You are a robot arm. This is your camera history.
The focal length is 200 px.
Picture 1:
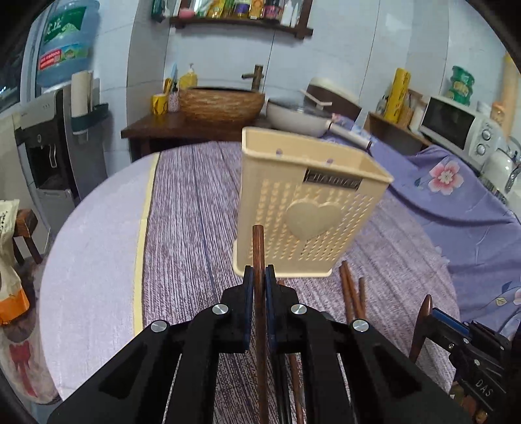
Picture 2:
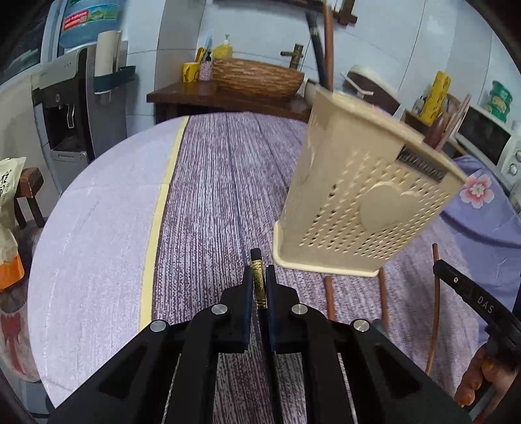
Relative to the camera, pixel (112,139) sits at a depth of 0.65 metres.
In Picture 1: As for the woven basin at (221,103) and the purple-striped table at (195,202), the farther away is the woven basin.
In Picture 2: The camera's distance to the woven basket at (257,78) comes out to 0.56 metres.
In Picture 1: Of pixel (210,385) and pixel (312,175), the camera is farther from pixel (312,175).
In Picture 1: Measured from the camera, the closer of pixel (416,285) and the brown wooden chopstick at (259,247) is the brown wooden chopstick at (259,247).
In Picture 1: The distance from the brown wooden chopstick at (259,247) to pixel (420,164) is 0.89 metres.
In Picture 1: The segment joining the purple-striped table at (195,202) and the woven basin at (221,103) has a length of 0.50 metres.
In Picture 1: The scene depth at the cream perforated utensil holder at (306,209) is 0.17 metres.
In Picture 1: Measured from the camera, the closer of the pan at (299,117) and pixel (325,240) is pixel (325,240).
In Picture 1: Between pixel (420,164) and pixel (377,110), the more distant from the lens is pixel (377,110).
